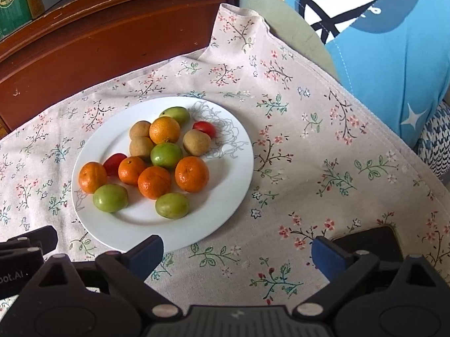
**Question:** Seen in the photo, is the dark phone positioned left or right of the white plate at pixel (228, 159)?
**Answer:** right

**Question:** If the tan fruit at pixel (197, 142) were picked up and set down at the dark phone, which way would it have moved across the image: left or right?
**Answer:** right

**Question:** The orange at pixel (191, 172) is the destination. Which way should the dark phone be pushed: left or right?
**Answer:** left

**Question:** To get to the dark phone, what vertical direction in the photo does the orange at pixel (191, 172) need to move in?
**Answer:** down

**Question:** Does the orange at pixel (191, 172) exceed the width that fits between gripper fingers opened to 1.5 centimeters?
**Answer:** Yes.

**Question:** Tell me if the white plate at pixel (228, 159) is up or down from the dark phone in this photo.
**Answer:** up

